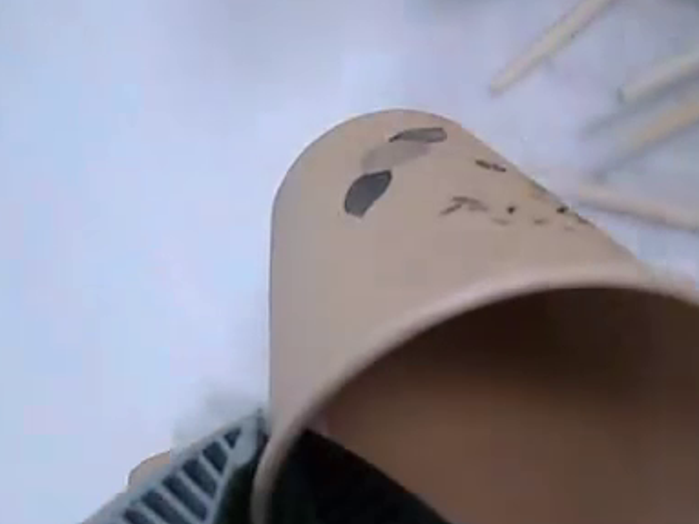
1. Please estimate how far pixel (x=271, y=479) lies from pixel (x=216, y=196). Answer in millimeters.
205
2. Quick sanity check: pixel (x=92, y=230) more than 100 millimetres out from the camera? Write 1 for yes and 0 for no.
1
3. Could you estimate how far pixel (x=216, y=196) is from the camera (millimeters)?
311
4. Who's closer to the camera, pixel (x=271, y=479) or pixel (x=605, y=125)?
pixel (x=271, y=479)
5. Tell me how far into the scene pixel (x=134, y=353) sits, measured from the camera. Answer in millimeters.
321
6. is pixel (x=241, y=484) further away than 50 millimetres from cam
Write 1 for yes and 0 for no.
1
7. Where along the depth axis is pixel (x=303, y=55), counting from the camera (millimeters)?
299
